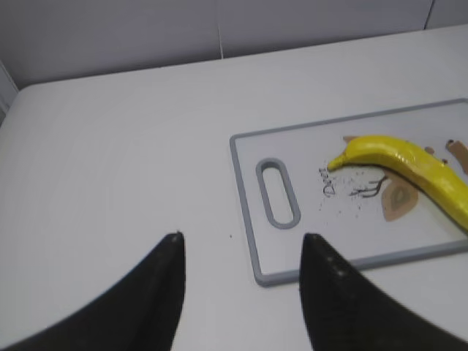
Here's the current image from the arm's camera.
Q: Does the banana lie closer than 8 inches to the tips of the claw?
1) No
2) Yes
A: 1
